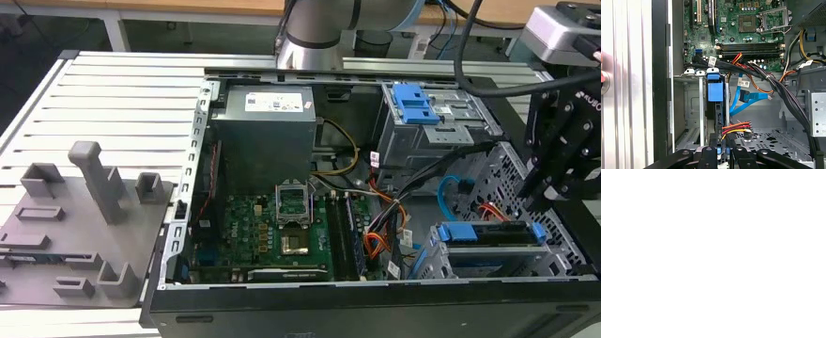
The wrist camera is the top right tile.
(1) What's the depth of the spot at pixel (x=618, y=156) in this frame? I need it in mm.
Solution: ~368 mm
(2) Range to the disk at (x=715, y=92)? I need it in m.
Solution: ~0.200 m
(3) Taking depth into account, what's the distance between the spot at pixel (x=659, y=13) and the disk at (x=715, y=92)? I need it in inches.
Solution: ~5.2 in
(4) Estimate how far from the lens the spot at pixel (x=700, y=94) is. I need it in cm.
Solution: ~20.5 cm
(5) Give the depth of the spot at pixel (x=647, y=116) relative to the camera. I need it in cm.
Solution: ~36.6 cm
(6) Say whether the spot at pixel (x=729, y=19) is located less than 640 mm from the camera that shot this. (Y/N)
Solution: Y
